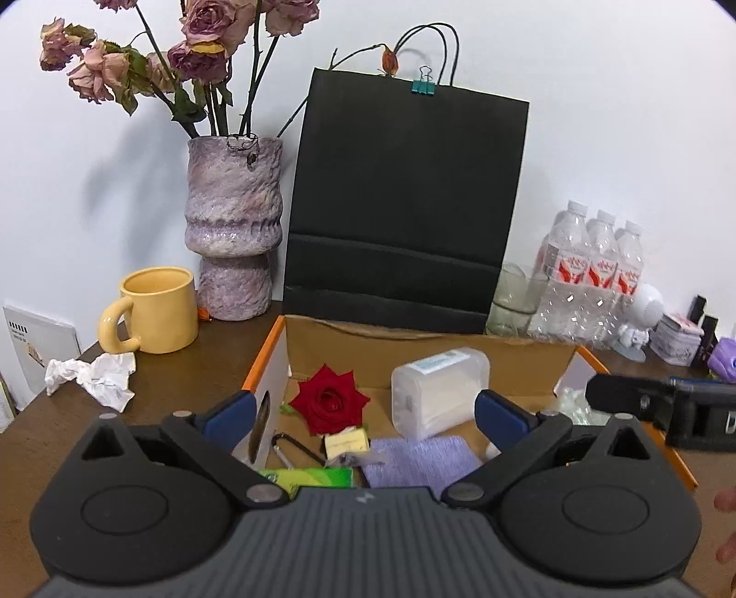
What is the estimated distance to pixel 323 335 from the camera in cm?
32.6

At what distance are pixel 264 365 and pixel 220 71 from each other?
28.8cm

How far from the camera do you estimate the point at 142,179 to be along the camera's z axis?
1.552 ft

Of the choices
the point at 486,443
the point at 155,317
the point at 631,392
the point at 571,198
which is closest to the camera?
the point at 631,392

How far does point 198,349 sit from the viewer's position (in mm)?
369

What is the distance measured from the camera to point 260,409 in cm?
23.5

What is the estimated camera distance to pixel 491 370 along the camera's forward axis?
34.6 centimetres

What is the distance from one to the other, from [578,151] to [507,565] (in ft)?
1.870

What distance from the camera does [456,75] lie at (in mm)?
396

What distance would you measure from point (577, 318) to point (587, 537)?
0.539 metres

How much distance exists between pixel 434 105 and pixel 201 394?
394 millimetres

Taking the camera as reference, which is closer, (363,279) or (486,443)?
(486,443)

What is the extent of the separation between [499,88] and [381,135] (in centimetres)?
22.4

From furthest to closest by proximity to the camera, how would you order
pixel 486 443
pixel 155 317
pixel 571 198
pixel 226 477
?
pixel 571 198 → pixel 155 317 → pixel 486 443 → pixel 226 477

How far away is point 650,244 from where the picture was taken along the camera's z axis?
0.467 metres

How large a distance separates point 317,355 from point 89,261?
57.9 cm

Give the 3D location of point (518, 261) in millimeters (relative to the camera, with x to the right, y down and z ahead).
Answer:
(242, -74, 507)

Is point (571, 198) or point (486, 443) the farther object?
point (571, 198)

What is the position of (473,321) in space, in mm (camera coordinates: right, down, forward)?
(133, 17, 415)

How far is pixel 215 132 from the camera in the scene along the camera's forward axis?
13.23 inches

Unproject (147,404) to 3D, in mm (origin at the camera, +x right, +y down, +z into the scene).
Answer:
(-209, 92, 271)

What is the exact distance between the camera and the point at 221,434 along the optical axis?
4.19 inches
